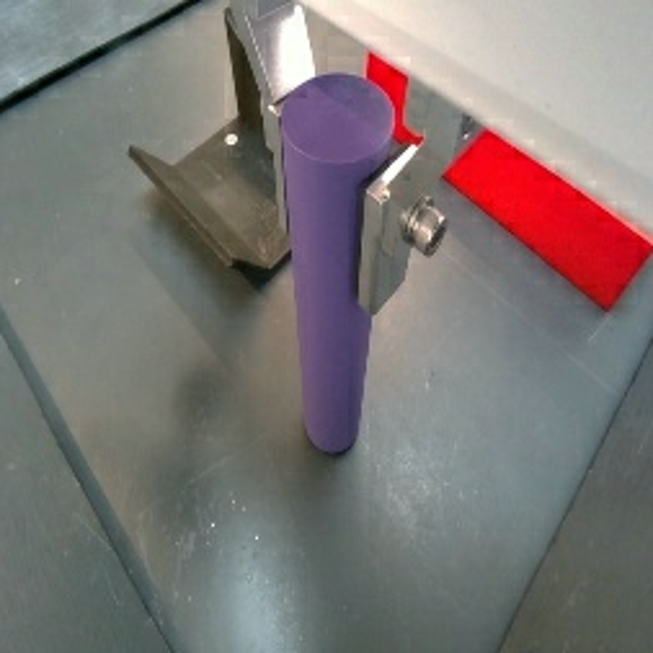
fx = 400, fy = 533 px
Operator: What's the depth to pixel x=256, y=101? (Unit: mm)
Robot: 322 mm.
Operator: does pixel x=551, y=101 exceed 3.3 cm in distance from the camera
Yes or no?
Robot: Yes.
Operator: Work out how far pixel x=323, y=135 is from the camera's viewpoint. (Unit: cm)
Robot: 11.7 cm.
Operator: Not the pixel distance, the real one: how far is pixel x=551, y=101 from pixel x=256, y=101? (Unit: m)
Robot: 0.293 m.
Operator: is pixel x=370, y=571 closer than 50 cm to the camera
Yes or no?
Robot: Yes.
